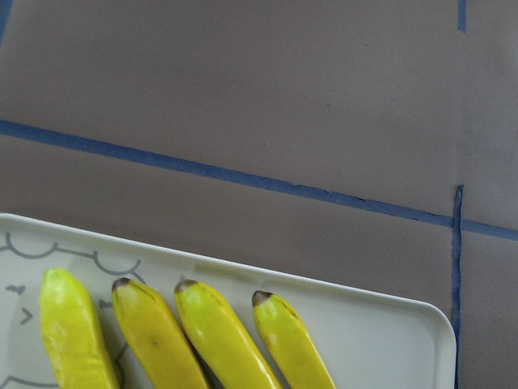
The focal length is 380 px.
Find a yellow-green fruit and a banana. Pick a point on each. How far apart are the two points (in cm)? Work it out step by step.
Yellow-green fruit: pixel (73, 338), depth ≈ 22.0 cm
Banana: pixel (283, 332), depth ≈ 25.4 cm
Difference across the image ≈ 12.5 cm
Depth difference = 25.4 − 22.0 = 3.4 cm
Straight-line distance = √(difference across the image² + depth difference²) = √(12.5² + 3.4²) = 13.0 cm
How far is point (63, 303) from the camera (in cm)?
22.3
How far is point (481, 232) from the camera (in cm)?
35.9
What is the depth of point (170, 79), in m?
0.299
